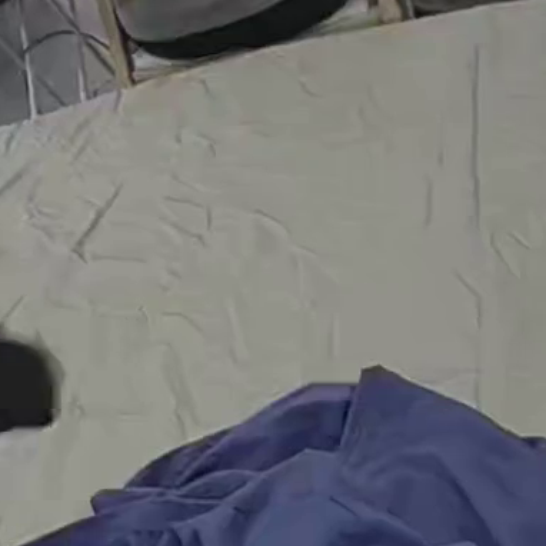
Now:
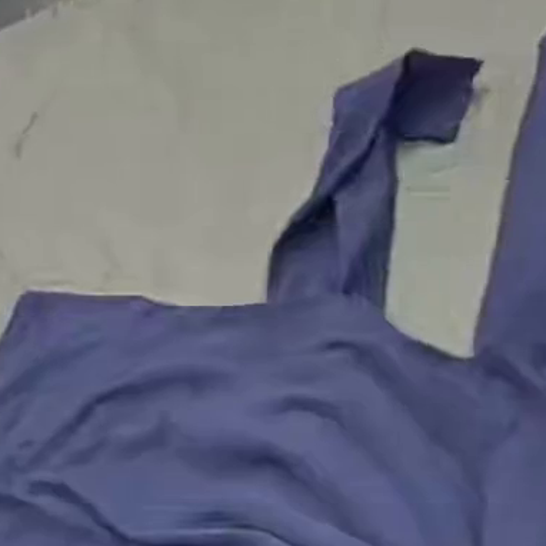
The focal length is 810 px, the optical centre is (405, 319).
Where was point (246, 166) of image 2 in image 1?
[326, 305]
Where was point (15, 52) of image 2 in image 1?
[79, 135]
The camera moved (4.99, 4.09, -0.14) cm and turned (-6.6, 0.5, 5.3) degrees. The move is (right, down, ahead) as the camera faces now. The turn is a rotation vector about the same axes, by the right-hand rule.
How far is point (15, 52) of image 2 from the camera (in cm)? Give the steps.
Same point in image 1: (79, 135)
Lens distortion: too large to triangulate
Depth: about 100.0 cm
